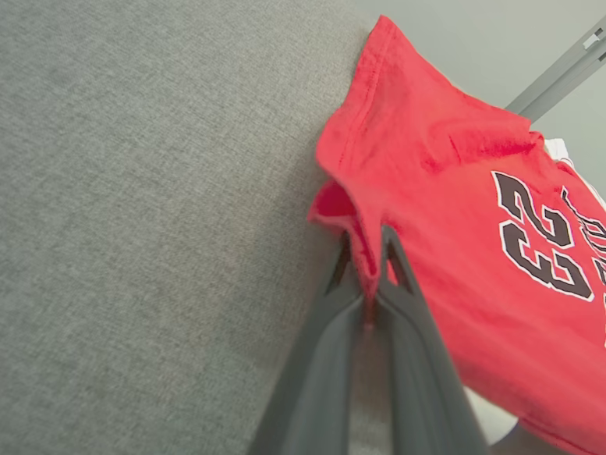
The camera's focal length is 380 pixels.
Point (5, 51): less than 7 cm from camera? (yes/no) no
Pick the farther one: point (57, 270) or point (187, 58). point (187, 58)
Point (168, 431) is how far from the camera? 11.8 cm
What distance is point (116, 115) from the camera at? 15.7 cm
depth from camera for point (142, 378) 12.1 cm
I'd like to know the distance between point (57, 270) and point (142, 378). 4.1 cm
